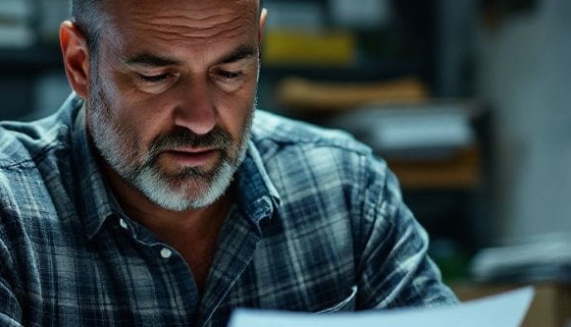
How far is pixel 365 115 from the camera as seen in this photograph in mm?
3177

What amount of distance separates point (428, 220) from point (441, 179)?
33 cm

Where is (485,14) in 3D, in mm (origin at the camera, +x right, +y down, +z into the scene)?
(590, -442, 3644)

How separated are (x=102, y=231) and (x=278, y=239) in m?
0.22

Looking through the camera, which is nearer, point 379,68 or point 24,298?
point 24,298

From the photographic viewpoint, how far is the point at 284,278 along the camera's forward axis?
1.39 m

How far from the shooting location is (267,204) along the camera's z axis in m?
1.39

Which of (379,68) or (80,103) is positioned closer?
(80,103)

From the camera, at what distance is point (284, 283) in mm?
1387

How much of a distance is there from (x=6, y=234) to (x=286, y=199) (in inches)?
14.1

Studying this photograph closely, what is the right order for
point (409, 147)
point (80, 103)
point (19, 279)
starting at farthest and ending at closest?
point (409, 147) > point (80, 103) > point (19, 279)

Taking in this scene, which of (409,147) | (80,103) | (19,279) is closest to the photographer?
(19,279)

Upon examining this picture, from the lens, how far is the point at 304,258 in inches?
55.3

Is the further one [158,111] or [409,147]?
[409,147]

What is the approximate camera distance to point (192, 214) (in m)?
1.36

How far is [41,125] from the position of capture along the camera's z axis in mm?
1459

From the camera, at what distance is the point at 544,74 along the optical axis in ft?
10.9

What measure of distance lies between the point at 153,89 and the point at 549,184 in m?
2.20

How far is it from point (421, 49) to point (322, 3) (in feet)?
1.16

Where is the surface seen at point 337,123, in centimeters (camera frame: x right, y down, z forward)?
(14, -11, 334)

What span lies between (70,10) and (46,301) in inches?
14.6

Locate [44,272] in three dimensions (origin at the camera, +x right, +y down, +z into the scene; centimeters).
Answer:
(-25, 12, 125)

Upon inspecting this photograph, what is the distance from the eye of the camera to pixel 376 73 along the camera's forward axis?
3662 mm
